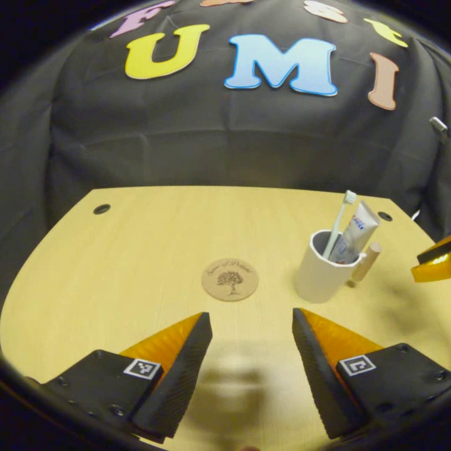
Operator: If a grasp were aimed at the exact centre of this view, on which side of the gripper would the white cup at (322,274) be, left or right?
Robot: right
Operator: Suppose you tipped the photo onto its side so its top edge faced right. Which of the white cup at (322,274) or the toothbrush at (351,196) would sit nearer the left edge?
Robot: the white cup
